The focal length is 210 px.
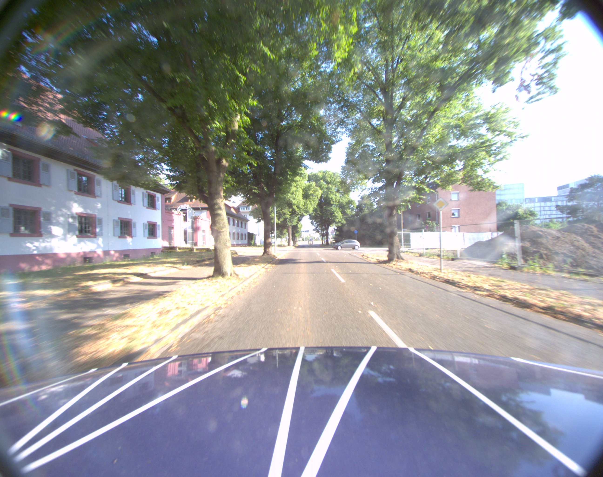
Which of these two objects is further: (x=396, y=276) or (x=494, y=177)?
(x=494, y=177)

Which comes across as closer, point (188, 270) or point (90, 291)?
point (90, 291)

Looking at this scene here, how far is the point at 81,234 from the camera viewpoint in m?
14.8

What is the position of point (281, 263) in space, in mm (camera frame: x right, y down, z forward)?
(-1444, 1523, 14383)

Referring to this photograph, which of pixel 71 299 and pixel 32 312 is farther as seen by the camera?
pixel 71 299

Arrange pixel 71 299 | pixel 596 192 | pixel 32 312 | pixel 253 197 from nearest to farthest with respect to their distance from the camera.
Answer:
pixel 32 312
pixel 71 299
pixel 253 197
pixel 596 192

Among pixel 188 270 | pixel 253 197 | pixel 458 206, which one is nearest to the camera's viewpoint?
pixel 188 270

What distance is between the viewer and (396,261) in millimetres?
12301

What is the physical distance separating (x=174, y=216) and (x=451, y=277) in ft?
91.3

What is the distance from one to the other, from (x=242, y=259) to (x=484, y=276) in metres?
14.1

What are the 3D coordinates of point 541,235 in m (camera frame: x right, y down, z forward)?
(16.24, -0.35, 14.40)

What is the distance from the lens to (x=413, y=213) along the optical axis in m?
42.7

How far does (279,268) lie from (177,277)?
4.97 meters

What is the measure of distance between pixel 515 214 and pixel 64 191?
74.1 metres

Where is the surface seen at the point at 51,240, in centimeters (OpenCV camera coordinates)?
(-1523, 0, 1284)

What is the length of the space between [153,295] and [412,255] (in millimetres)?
16941

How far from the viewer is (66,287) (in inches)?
262

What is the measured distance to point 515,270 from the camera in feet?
28.0

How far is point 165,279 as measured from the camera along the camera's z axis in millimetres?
8556

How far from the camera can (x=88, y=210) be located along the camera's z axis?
15.1 m

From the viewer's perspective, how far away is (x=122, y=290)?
6798 millimetres

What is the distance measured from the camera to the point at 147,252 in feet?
67.6

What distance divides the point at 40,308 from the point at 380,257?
16710 mm
